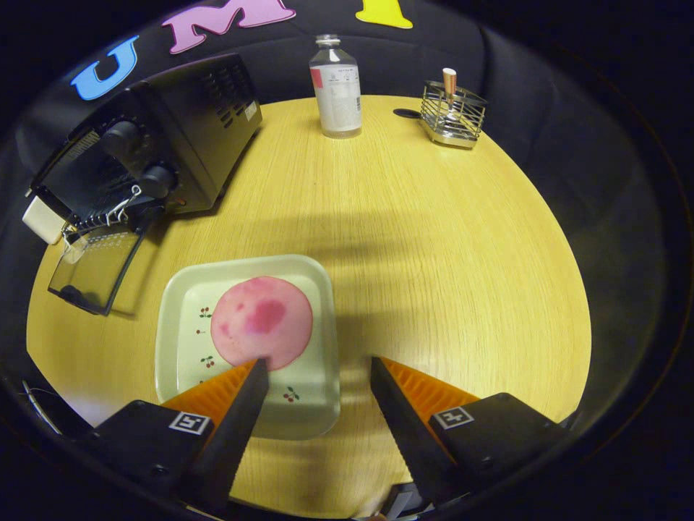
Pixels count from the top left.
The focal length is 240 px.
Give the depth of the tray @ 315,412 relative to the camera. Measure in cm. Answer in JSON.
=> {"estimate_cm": 14.3}
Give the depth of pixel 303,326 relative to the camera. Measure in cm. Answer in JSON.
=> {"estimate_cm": 17.8}
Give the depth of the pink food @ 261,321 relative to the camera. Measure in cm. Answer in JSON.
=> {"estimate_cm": 17.9}
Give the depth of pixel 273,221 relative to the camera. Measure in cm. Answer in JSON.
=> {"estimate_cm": 23.6}
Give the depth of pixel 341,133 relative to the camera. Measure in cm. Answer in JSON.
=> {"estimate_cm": 30.0}
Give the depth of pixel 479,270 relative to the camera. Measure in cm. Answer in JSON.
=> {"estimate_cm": 19.9}
